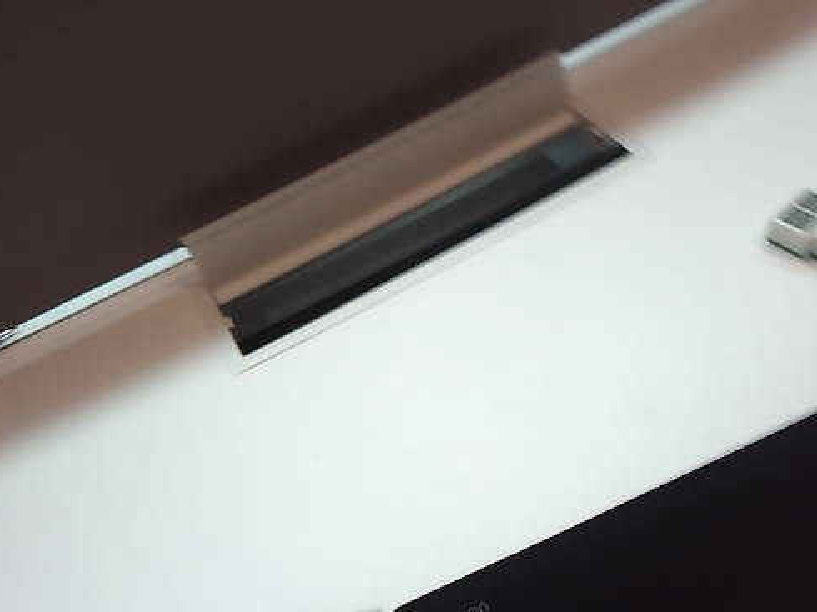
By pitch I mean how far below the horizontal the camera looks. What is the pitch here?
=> 45°.
